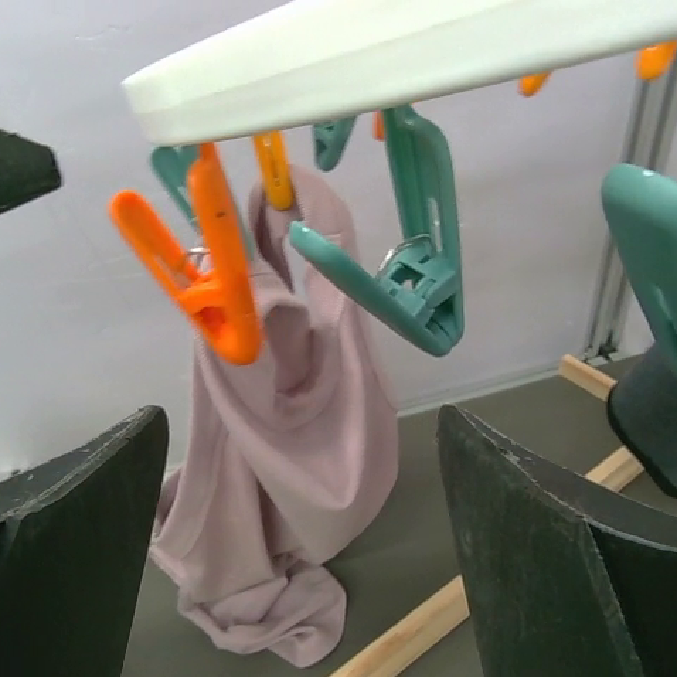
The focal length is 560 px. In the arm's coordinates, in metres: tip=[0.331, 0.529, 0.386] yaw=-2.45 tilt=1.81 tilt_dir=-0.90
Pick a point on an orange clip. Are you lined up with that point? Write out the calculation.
Orange clip: at (213, 298)
Spot straight below the gripper: (301, 419)
Offset right in the picture ≈ -0.022 m
Offset up in the picture ≈ 0.021 m
Picture right, in the arm's axes = (cos(yaw), sin(yaw)) = (cos(-2.45), sin(-2.45)) = (-0.770, -0.638)
Picture up, in the arm's axes = (-sin(yaw), cos(yaw)) = (0.638, -0.770)
Move = offset right × picture right + offset up × picture up = -0.022 × (-0.770, -0.638) + 0.021 × (0.638, -0.770) = (0.030, -0.002) m
New position = tip + move = (0.331, 0.529) + (0.030, -0.002) = (0.361, 0.527) m
Length of the move = √(0.030² + (-0.002)²) = 0.030 m
Lined up (within 0.02 m)? 0.030 ≥ 0.02, so no
